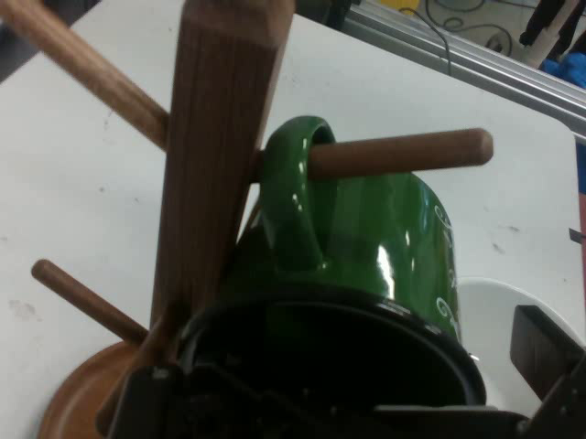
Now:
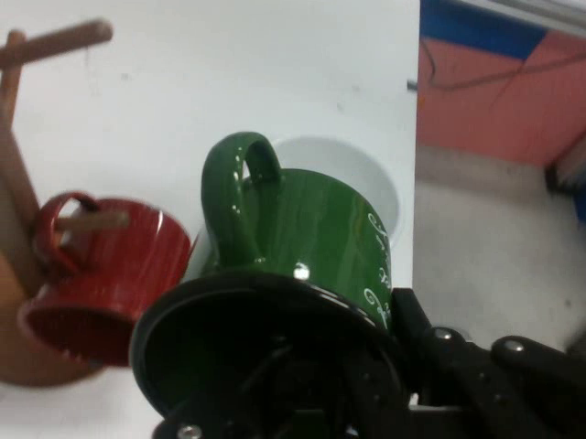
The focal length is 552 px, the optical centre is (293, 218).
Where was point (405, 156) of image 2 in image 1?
[575, 317]
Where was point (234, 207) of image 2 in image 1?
moved
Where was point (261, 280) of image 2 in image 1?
moved
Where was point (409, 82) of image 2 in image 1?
[572, 232]
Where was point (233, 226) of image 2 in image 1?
moved
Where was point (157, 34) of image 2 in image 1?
hidden
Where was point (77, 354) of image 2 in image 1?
out of view
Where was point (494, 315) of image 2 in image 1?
out of view
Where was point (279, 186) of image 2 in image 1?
moved
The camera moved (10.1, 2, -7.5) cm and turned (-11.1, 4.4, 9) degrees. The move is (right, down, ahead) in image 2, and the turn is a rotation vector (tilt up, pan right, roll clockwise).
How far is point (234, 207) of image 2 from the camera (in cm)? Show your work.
Match in image 1: it moved, so can't triangulate
Depth by eye ~ 12.8 cm
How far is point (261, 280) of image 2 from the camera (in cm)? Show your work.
Match in image 1: it moved, so can't triangulate
Depth by eye ~ 12.9 cm
